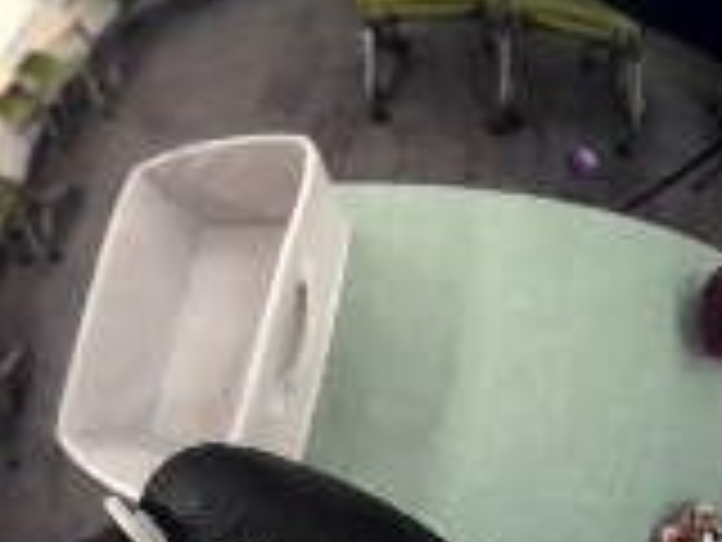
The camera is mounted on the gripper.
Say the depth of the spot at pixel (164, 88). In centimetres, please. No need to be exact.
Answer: It's about 172 centimetres away.
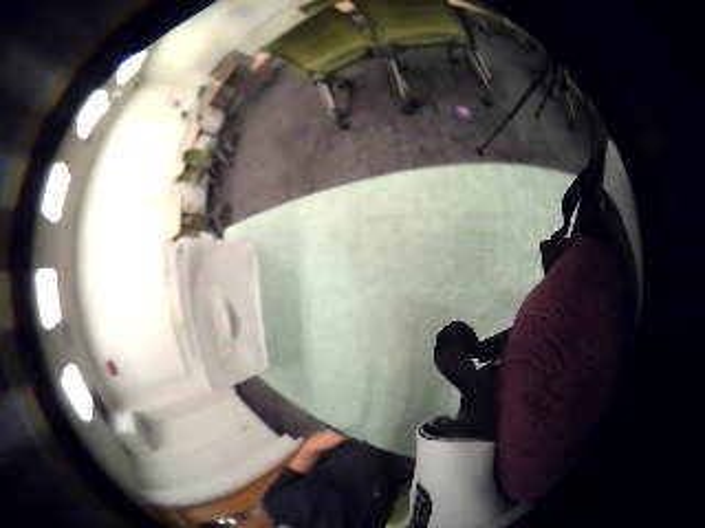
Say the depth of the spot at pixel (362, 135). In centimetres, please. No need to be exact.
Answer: It's about 88 centimetres away.
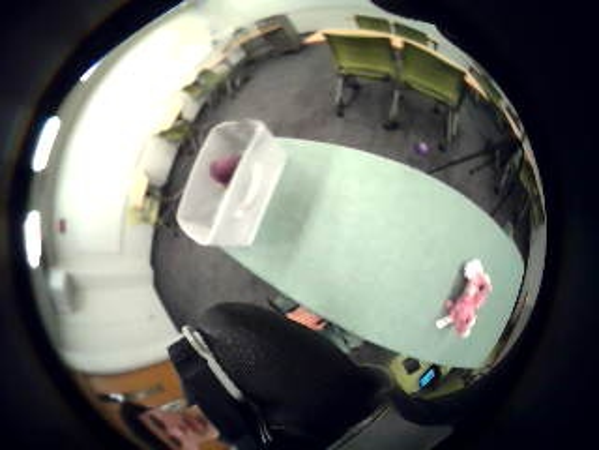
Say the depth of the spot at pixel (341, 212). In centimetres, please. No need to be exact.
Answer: It's about 35 centimetres away.
